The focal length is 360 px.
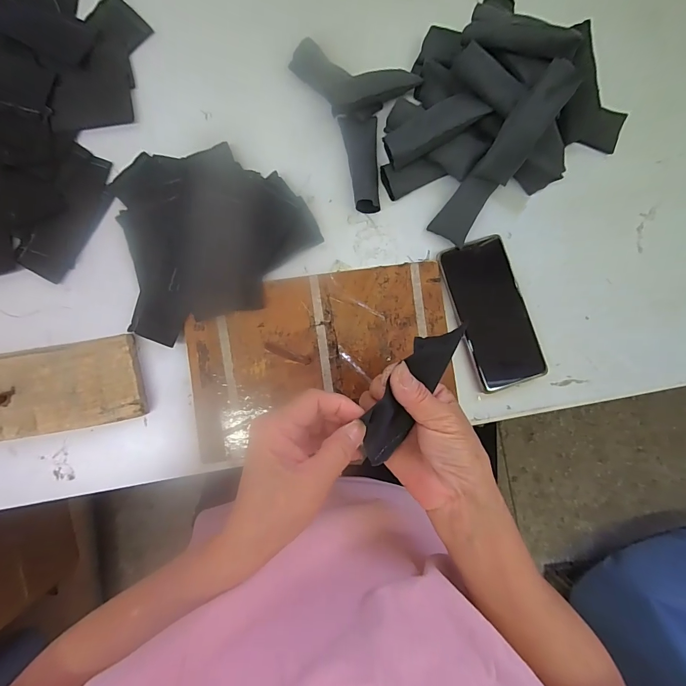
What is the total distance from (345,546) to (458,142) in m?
0.400

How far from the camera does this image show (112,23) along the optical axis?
394 millimetres

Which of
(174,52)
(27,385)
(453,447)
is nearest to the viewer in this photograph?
(453,447)

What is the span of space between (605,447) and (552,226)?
1.086 m

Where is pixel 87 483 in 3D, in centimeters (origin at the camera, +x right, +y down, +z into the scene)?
(-26.6, 14.6, 37.8)

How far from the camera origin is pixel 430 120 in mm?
362

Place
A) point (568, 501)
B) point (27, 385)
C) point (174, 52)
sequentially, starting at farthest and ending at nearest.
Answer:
1. point (568, 501)
2. point (174, 52)
3. point (27, 385)

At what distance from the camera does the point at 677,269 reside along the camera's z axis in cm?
41.7

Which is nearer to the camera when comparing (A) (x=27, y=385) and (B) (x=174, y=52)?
(A) (x=27, y=385)

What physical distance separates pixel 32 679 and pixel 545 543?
1342 mm

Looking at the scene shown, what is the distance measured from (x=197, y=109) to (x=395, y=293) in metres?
0.297

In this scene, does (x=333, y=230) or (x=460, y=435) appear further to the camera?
(x=333, y=230)

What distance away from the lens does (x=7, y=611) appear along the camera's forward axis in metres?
0.736

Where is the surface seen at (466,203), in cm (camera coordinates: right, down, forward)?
(13.2, -14.9, 38.7)

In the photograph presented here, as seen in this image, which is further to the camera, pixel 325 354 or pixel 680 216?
pixel 680 216

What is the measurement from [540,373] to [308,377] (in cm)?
25.1

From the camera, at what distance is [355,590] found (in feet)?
0.890

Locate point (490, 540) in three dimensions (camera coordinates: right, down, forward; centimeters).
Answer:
(10.2, 13.6, 25.1)

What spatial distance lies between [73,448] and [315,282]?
1.010 ft

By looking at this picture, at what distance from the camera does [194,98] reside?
40.0 centimetres

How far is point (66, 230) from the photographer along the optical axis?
1.261 ft

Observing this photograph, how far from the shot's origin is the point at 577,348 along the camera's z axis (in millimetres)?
408

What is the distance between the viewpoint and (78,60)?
0.387 m
